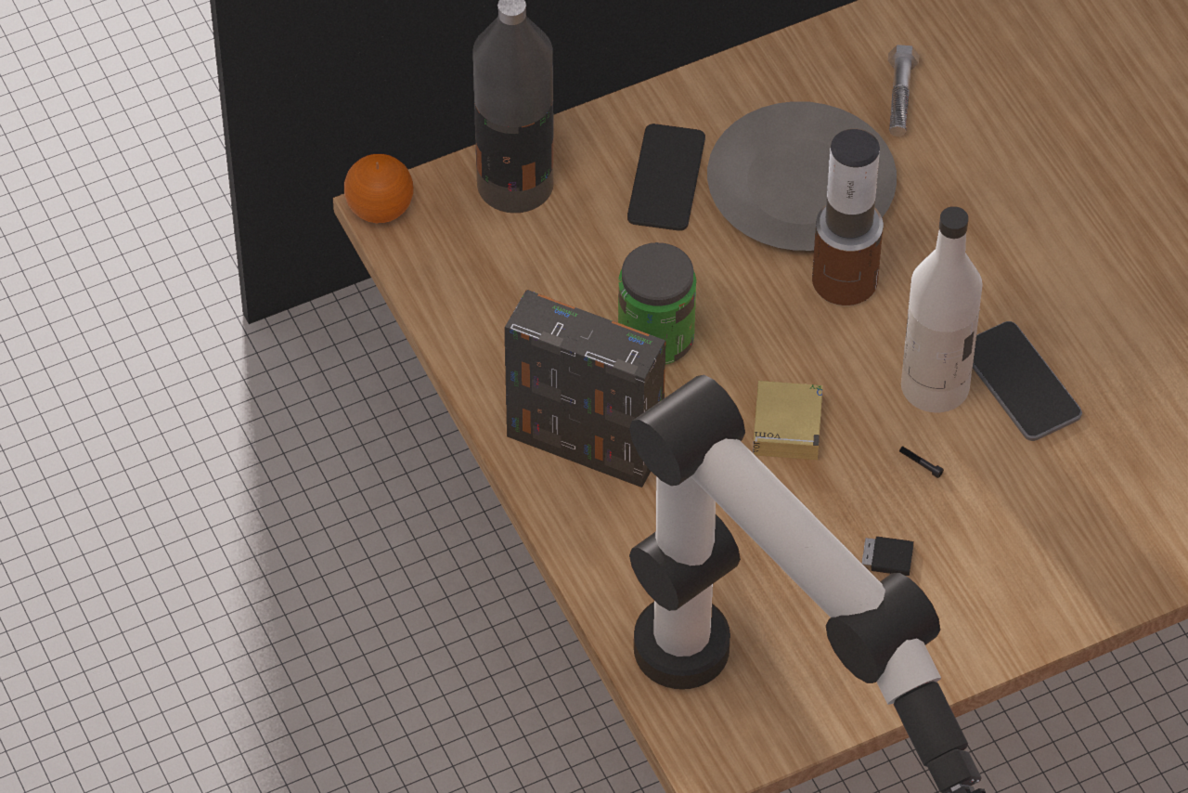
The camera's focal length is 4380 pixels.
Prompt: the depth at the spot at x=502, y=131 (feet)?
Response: about 15.9 feet

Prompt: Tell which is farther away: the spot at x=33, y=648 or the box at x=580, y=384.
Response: the spot at x=33, y=648

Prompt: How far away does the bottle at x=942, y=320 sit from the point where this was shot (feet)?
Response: about 15.4 feet

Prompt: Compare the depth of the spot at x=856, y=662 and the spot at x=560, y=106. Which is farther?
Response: the spot at x=560, y=106

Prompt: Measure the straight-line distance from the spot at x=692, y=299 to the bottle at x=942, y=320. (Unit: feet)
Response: about 0.9 feet

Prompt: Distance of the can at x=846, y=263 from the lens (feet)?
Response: about 15.9 feet

